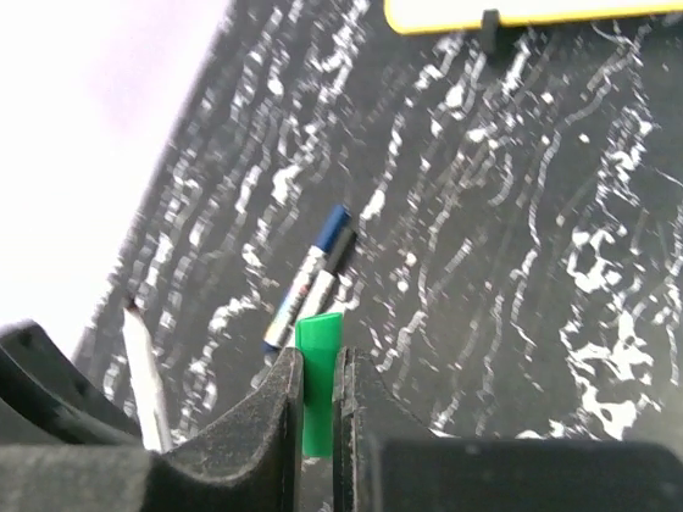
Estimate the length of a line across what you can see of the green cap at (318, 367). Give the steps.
Actual size ≈ 3.7 cm
Opposite edges: (318, 316), (318, 456)
Size in the image = 456 − 316 = 140 px
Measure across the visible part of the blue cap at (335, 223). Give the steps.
Actual size ≈ 4.1 cm
Opposite edges: (320, 249), (344, 208)
Size in the image = √((344 − 320)² + (249 − 208)²) = 48 px
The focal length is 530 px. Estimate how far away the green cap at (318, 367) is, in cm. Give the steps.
Distance from the camera = focal length × actual size / size in the image = 530 × 3.7 / 140 = 14.0 cm
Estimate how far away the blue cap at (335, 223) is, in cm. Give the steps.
Distance from the camera = focal length × actual size / size in the image = 530 × 4.1 / 48 = 45.3 cm
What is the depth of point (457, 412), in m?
0.346
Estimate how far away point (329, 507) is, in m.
0.380
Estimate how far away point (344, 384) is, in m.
0.111
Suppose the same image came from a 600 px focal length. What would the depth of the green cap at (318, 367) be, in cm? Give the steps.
Distance from the camera = focal length × actual size / size in the image = 600 × 3.7 / 140 = 15.9 cm
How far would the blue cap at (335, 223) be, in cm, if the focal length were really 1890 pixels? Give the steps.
Distance from the camera = focal length × actual size / size in the image = 1890 × 4.1 / 48 = 161.4 cm
